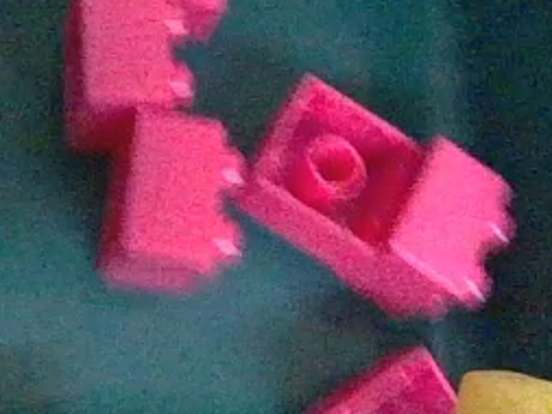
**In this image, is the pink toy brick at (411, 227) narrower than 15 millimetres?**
no

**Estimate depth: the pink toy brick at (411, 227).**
around 186 millimetres

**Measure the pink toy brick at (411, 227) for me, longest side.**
around 54 millimetres

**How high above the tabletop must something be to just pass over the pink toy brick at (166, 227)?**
around 33 millimetres

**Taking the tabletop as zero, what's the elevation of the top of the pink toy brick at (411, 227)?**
around 33 millimetres

